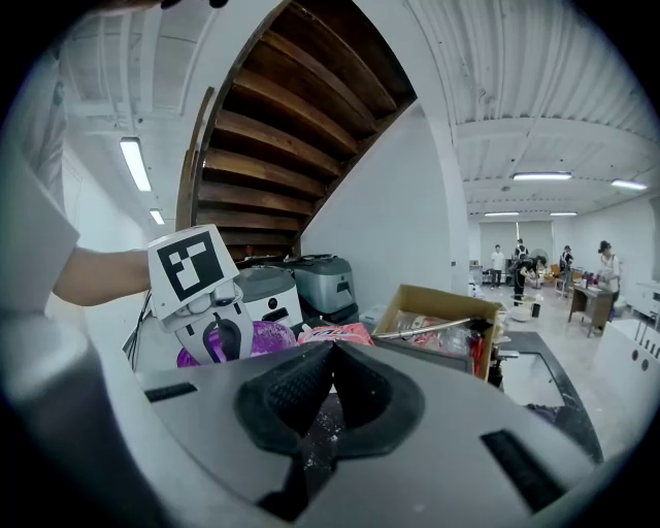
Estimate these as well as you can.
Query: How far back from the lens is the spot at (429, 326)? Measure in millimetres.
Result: From the viewpoint of this photo, the spot at (429, 326) is 653 mm away.
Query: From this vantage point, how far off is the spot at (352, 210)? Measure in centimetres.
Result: The spot at (352, 210) is at a depth of 149.4 cm.
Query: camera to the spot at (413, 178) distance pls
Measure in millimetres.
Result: The distance from the camera to the spot at (413, 178) is 1117 mm.
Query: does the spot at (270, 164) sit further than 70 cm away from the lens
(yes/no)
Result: Yes.
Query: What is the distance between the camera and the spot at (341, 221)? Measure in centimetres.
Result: The spot at (341, 221) sits 158.7 cm from the camera.
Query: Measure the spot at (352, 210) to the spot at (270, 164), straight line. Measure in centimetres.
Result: The distance from the spot at (352, 210) to the spot at (270, 164) is 85.9 cm.
